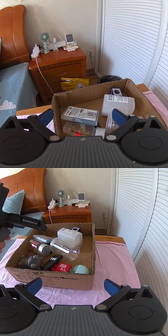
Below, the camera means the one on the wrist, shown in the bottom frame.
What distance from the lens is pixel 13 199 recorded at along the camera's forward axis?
74.5cm

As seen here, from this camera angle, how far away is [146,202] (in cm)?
44.9

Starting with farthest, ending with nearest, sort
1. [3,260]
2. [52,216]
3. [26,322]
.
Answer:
1. [52,216]
2. [3,260]
3. [26,322]

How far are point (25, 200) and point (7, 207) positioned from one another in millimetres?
241

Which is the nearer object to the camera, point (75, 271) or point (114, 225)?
point (75, 271)

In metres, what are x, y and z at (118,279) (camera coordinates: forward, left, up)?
(0.271, -0.108, -0.081)

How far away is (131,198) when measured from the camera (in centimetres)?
64.9

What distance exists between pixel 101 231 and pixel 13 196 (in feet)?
4.310

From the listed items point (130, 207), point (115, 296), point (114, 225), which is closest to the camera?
point (115, 296)

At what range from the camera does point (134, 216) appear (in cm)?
65.4

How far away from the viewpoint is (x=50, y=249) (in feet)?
1.018

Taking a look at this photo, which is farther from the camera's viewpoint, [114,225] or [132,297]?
[114,225]

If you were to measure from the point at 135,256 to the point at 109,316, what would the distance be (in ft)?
2.169

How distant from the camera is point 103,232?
1.437 m

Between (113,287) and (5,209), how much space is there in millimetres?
1174

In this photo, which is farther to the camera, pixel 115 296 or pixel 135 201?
pixel 135 201

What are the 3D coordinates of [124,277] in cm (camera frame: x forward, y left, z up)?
(27.5, -12.8, -7.6)

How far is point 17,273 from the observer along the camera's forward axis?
0.213 m

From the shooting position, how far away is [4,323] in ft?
0.086

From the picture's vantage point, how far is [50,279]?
215 mm

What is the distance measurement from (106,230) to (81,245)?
45.78 inches

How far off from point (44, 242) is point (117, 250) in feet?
0.893

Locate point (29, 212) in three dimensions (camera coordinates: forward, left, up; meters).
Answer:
(0.972, 0.649, 0.494)
